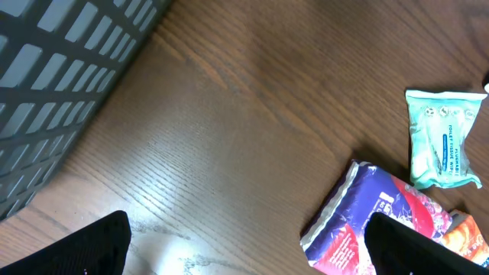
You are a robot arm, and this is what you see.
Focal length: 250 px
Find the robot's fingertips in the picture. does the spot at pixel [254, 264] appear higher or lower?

Lower.

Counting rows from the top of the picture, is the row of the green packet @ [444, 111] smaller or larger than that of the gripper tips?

Smaller.

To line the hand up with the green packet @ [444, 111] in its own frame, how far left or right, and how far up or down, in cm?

Right 23.5 cm, down 2.7 cm.

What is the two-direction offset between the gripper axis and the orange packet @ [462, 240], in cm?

Right 27.0 cm, down 17.8 cm.

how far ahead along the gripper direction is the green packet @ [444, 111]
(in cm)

20.6 cm.

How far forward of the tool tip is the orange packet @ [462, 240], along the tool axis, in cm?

15.0 cm.

